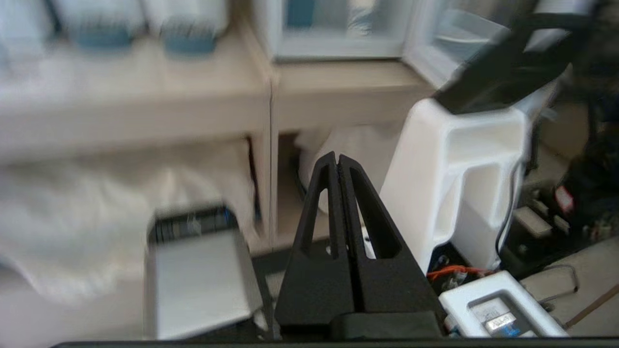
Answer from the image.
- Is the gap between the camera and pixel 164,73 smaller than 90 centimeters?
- Yes.
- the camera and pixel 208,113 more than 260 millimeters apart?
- Yes.
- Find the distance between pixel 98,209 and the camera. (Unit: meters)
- Estimated at 0.827 meters.
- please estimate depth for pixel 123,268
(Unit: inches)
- 34.0 inches or so.
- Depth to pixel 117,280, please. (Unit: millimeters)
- Pixel 117,280 sits about 871 millimeters away.
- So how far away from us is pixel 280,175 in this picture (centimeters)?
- Roughly 117.9 centimeters from the viewpoint.
